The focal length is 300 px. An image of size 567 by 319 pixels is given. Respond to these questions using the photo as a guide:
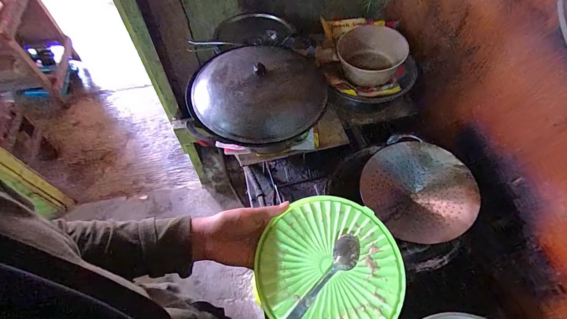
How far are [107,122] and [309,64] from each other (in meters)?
1.72

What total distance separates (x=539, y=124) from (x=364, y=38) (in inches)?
19.59

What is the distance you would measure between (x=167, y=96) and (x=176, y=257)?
0.82 m

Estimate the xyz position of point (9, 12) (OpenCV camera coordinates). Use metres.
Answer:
(-1.623, -0.867, 1.772)

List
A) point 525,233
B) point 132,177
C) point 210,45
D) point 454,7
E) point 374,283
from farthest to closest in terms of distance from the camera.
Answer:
point 132,177
point 210,45
point 454,7
point 525,233
point 374,283

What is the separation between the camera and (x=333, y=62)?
2.705 feet

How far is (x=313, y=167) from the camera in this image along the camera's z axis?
966mm

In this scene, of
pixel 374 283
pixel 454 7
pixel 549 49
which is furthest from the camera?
pixel 454 7

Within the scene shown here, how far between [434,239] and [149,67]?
0.99 meters

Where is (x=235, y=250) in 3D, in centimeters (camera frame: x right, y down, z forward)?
(-6.9, 13.1, 43.2)

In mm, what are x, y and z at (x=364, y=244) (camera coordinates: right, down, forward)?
(121, 126, 445)

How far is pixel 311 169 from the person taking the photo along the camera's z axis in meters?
0.97

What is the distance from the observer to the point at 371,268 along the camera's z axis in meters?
0.43

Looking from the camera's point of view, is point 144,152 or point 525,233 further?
point 144,152

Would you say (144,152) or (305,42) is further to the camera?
(144,152)

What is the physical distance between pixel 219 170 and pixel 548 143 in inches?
49.68

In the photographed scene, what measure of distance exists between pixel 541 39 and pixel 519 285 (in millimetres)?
489

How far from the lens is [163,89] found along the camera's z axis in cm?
107.4

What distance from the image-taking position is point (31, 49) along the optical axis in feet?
6.79

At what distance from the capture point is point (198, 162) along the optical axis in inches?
55.96

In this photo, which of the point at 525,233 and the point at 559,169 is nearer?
the point at 559,169

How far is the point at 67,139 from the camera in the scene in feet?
6.28

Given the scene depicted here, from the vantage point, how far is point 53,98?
78.97 inches
